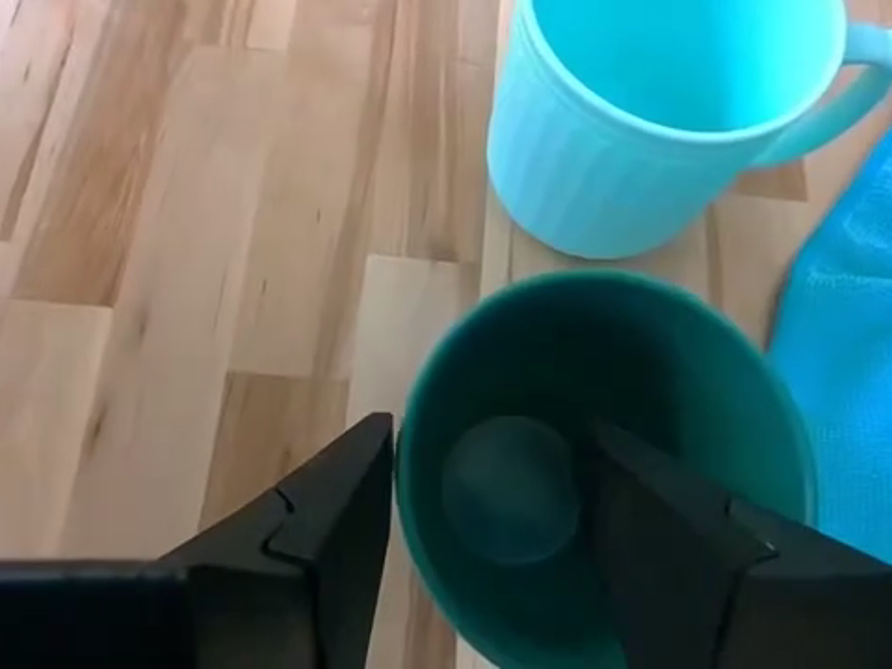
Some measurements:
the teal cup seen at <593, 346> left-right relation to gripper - Right
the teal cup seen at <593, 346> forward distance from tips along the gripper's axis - 3.0 cm
